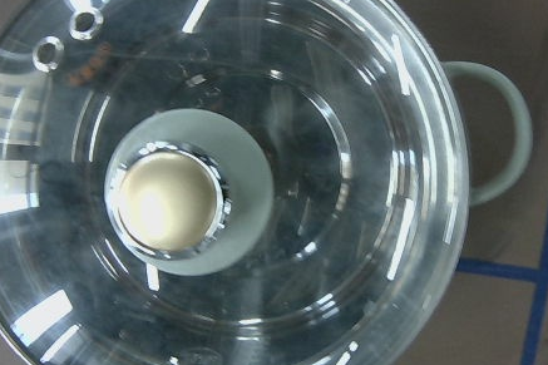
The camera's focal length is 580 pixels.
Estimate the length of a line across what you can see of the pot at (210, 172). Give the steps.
Physical size ≈ 23.8 cm
Edges: (3, 32), (418, 330)
Apparent size = sqrt((418 - 3)^2 + (330 - 32)^2) = 511 px
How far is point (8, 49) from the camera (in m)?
0.266
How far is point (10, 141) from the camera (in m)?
0.270
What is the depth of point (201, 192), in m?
0.210
